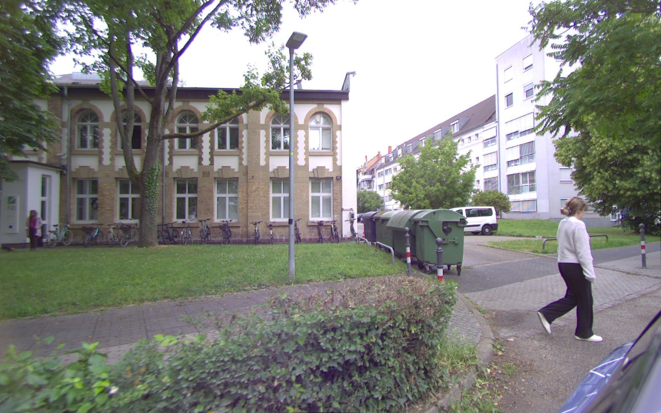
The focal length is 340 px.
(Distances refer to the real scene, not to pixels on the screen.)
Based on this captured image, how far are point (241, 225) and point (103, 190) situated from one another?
718cm

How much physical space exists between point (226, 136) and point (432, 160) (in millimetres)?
21585

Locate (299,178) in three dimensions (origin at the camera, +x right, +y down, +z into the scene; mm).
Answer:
(-1410, -1224, 18181)

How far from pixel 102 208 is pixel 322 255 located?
44.5 ft

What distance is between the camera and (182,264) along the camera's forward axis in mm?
8350

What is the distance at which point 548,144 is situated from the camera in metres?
34.9

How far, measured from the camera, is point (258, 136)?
1801 centimetres

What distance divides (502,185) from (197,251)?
40105 millimetres

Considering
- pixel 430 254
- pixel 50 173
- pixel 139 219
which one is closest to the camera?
pixel 430 254

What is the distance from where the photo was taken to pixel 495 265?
349 inches

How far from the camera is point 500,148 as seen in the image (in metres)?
41.8

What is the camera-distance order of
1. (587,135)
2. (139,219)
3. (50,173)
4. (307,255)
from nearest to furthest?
(307,255) < (139,219) < (50,173) < (587,135)

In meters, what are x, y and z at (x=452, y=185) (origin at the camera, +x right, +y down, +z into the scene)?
(11.57, -1.52, 31.17)

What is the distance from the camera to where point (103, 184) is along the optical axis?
17.4 m

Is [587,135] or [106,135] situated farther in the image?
[587,135]

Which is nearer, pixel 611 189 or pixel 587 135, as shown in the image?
pixel 611 189

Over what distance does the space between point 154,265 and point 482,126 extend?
151ft

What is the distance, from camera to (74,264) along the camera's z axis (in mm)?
8504

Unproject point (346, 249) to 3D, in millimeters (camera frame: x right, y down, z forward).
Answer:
(700, 1510, 11429)

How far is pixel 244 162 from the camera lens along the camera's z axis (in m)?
18.0

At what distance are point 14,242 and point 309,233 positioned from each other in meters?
13.2

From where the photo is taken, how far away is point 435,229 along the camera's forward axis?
766 cm

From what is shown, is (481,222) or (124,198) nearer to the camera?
(124,198)
